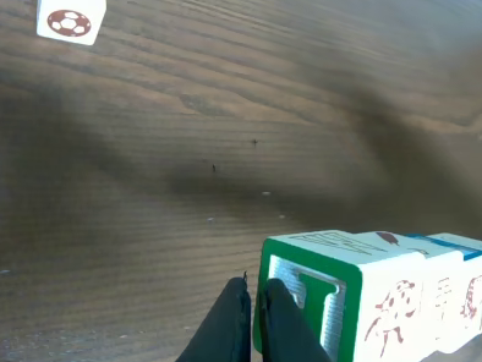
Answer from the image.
finger alignment to the ladybird block seen at [71, 3] (millimeters; positive means right and up) = [-92, +56]
fingertips to the ladybird block seen at [71, 3] along approach axis (millimeters) = 138
